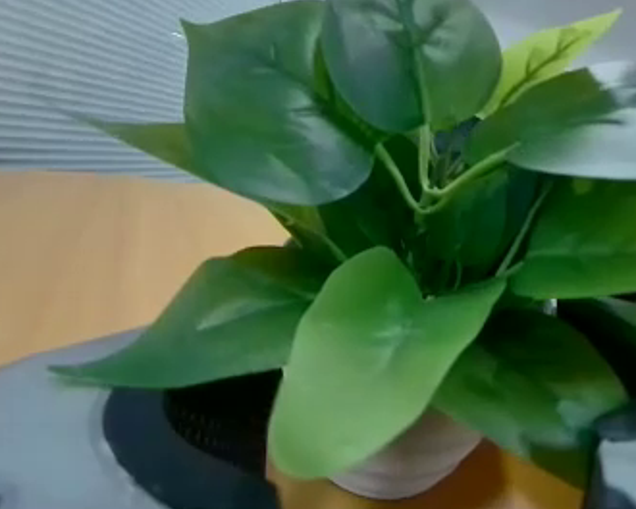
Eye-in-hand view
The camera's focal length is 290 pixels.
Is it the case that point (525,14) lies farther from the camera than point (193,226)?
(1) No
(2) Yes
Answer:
2
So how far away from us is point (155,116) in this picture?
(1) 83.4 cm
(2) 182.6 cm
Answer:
1
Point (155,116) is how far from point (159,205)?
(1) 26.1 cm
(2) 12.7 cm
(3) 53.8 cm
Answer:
3
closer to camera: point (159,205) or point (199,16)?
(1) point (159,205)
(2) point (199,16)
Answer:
1
